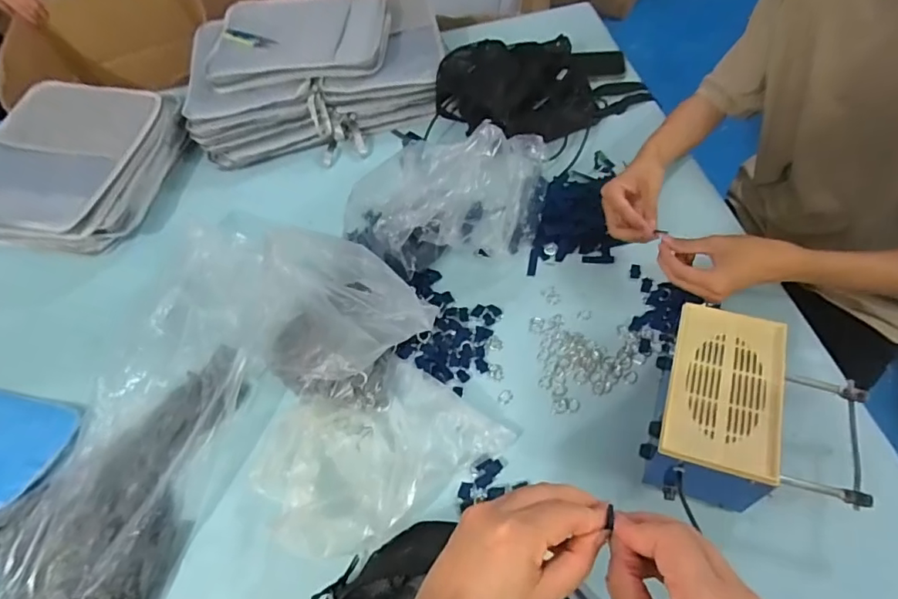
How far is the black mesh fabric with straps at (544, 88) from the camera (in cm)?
91.6
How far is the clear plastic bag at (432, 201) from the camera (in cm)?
78.1
